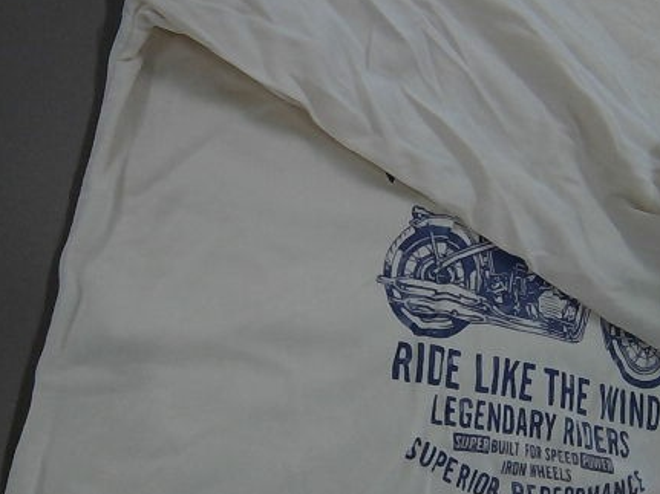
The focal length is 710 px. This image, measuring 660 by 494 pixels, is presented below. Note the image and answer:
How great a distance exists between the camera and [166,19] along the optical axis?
280mm

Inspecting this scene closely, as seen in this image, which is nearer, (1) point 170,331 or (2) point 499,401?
(1) point 170,331

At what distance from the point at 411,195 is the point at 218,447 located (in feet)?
0.451

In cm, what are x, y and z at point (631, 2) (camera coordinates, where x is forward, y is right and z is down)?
(40.3, 16.3, -13.2)

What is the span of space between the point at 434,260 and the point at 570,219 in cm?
8.4

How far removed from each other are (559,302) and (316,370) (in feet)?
0.443

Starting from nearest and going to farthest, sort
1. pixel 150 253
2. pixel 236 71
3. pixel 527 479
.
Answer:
pixel 150 253 → pixel 236 71 → pixel 527 479

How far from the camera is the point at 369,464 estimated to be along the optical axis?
278 millimetres

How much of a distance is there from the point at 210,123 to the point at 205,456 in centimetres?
12.7

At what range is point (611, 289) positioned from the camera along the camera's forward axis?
35.6cm

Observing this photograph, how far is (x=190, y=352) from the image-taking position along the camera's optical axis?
10.08 inches

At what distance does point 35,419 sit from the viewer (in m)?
0.229

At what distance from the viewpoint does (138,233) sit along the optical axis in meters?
0.258

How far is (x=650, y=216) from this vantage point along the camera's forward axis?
14.97 inches

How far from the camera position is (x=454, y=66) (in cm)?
33.8

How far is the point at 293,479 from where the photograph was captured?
0.862 ft

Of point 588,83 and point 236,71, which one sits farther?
point 588,83

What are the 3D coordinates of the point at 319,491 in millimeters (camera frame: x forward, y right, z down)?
(266, -4, 93)

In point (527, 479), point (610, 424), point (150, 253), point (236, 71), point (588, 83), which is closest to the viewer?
point (150, 253)

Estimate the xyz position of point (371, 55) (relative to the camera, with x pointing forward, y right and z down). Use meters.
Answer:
(0.318, 0.018, -0.083)

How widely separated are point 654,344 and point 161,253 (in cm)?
25.4

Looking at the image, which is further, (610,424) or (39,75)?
(610,424)

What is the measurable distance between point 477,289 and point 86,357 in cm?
17.2
